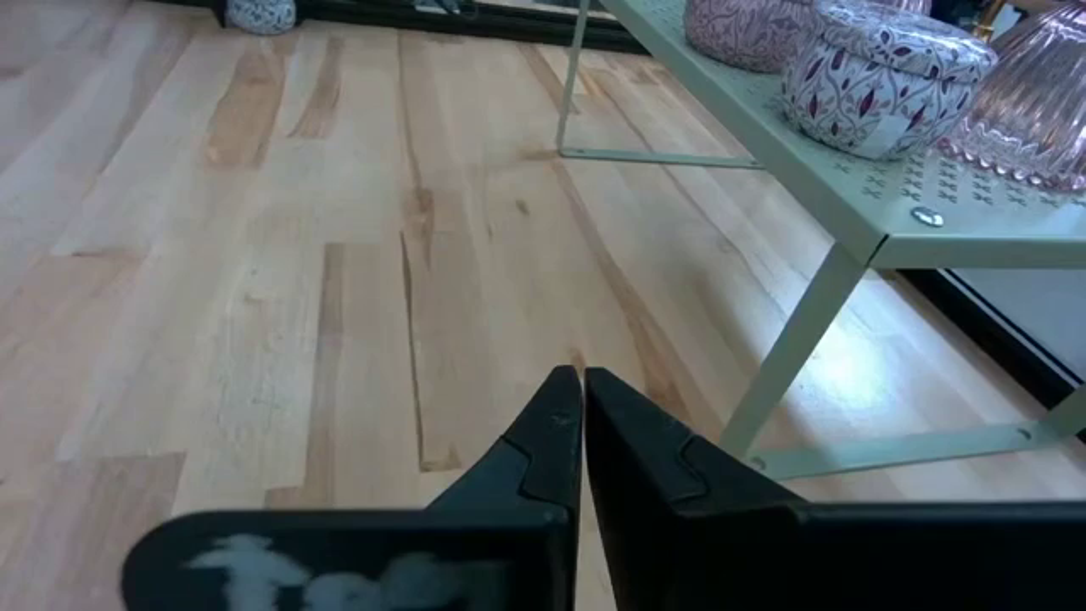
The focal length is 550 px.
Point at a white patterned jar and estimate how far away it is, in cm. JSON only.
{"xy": [888, 67], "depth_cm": 17.0}
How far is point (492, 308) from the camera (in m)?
0.304
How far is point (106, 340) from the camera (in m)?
0.243
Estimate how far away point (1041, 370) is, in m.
0.330
